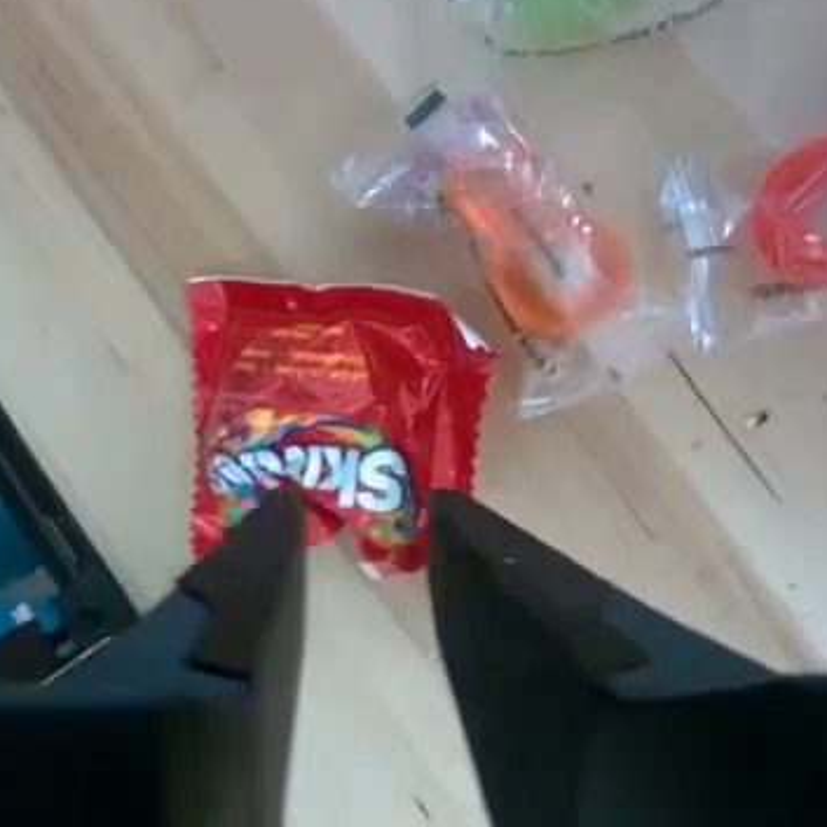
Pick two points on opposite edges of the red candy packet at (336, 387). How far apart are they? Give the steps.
Real size ≈ 5.3 cm
Edges: (329, 537), (342, 287)
Apparent size = √((342 − 329)² + (537 − 287)²) = 250 px
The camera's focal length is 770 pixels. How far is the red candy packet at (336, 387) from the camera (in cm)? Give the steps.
Distance from the camera = focal length × real size ÷ apparent size = 770 × 5.3 ÷ 250 = 16.3 cm
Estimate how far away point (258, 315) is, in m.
0.165
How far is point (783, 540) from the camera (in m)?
0.145
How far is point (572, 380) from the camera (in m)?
0.155
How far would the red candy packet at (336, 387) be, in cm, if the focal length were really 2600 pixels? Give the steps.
Distance from the camera = focal length × real size ÷ apparent size = 2600 × 5.3 ÷ 250 = 55.1 cm
